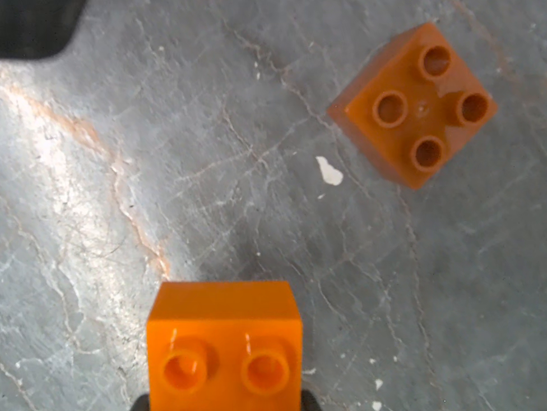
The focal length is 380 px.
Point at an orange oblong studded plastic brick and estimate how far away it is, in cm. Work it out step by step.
Location: (223, 357)
Edges: (150, 408), (300, 408)
Span in pixels = 300 - 150 = 150 px
Actual span ≈ 3.1 cm
Distance = focal length × actual span / span in pixels = 380 × 3.1 / 150 = 7.9 cm
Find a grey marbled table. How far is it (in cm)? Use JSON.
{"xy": [540, 297], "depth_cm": 13.9}
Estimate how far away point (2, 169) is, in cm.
12.7
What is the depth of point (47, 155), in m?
0.126
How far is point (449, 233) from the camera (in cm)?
13.4
